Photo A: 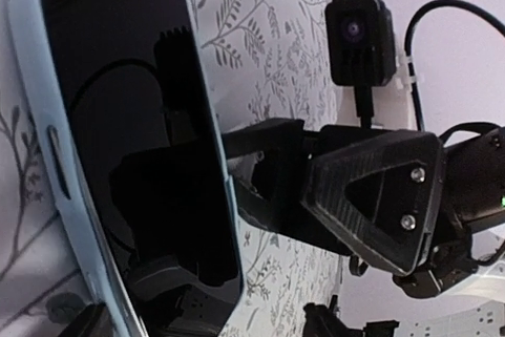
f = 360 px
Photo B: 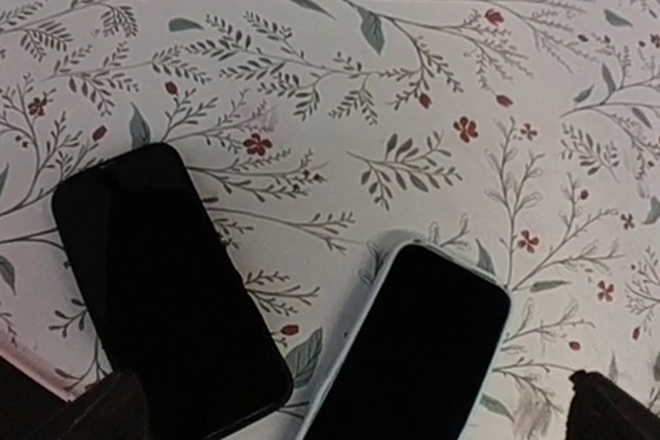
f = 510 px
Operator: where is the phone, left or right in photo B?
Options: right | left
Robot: left
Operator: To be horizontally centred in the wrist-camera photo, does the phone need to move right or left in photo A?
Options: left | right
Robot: right
